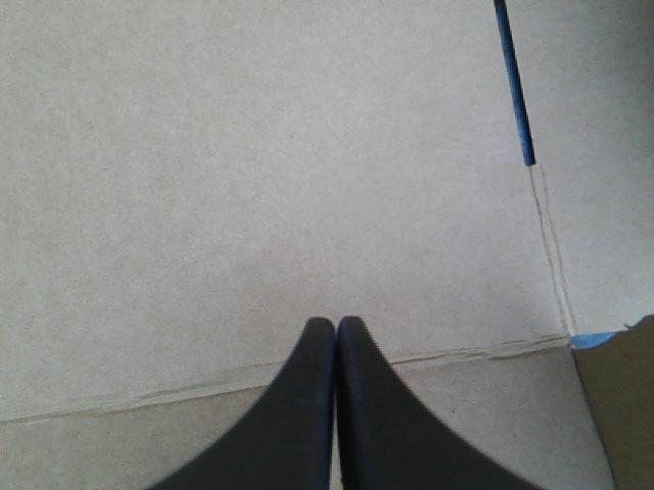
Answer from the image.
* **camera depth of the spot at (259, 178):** 0.188 m
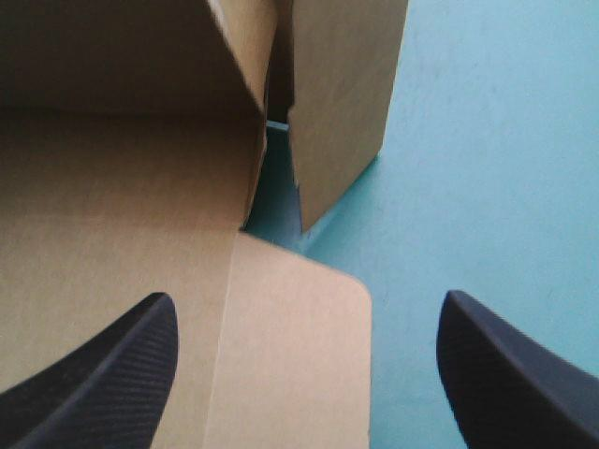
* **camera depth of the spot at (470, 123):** 0.368 m
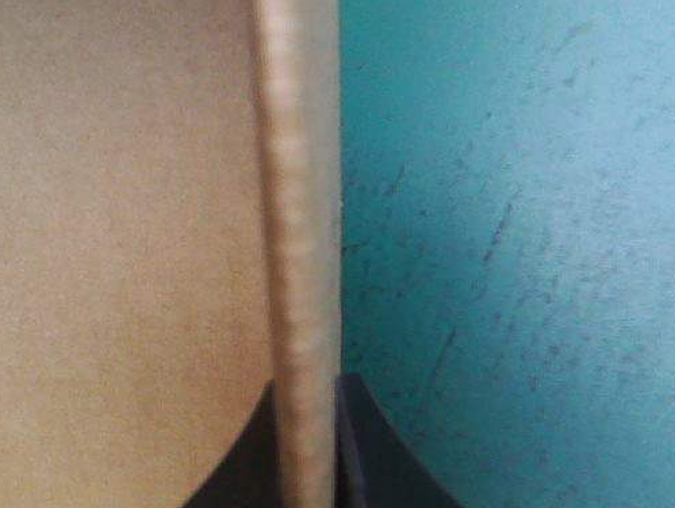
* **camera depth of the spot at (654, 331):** 0.247 m
